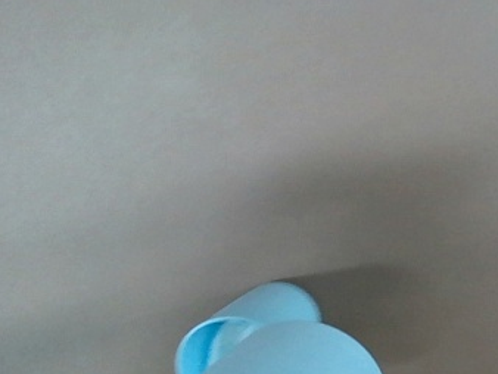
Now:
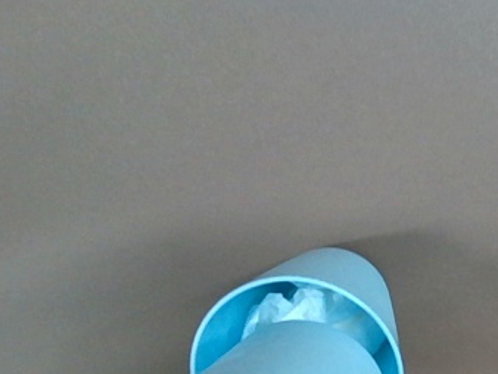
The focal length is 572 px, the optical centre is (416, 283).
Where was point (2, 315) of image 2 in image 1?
[67, 305]
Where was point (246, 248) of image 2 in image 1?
[225, 272]
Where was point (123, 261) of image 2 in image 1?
[145, 275]
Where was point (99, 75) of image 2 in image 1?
[130, 157]
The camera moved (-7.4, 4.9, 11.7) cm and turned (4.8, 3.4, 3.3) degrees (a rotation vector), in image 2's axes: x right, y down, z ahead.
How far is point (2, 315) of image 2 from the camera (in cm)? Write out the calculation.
Same point in image 1: (67, 305)
Lens distortion: too large to triangulate
Depth by eye ~ 27.4 cm
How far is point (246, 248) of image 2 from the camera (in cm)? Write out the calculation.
Same point in image 1: (225, 272)
Lens distortion: small
Without the rotation = (225, 272) rotated by (-4.8, -3.4, -3.3) degrees = (187, 333)
Shift in y = 333 - 248 = 85 px
Pixels from centre = 333 - 283 = 50 px
Depth = (focal length * move down - pixels from centre * move ahead) / shift = (572 * 4.9 - 50 * 11.7) / 85 = (2802.8 - 585) / 85 = 2217.8 / 85 = 26.1 cm
